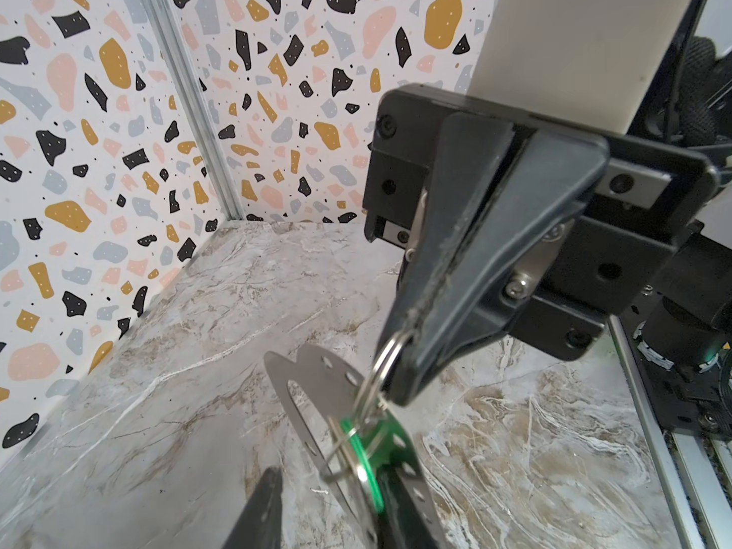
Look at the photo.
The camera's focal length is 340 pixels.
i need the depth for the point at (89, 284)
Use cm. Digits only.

50.0

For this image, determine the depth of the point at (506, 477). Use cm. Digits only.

34.4

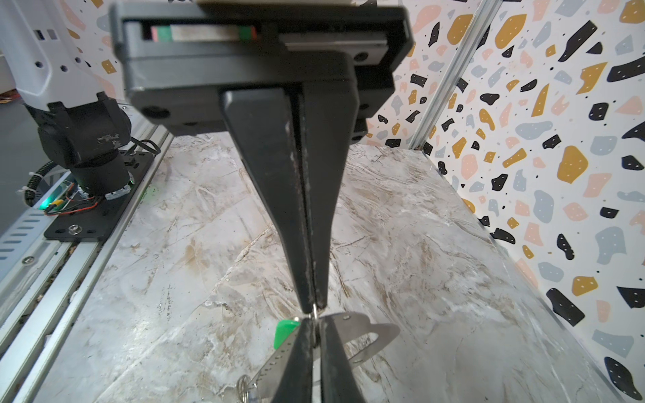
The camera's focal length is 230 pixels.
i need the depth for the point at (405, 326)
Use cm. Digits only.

33.0

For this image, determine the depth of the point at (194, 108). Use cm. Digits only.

7.4

